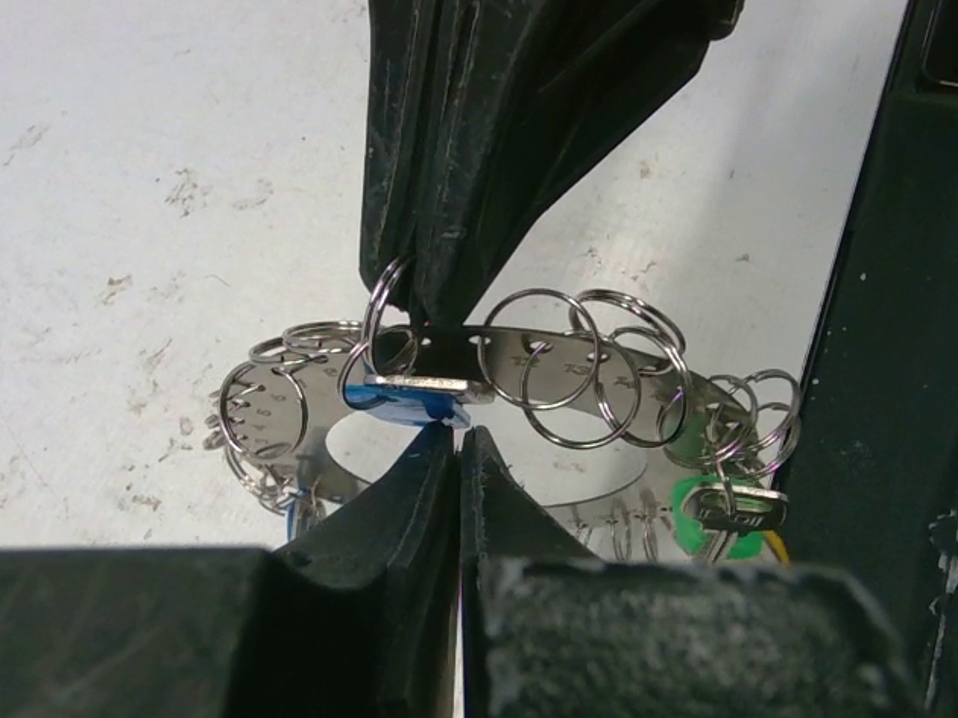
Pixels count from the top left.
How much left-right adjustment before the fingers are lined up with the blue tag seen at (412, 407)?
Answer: 0.9cm to the left
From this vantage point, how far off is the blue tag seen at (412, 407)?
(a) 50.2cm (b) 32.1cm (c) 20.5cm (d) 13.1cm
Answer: (d)
